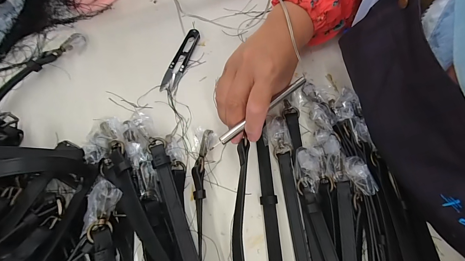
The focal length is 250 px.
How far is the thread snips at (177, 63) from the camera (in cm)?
36.3
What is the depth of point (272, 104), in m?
0.277
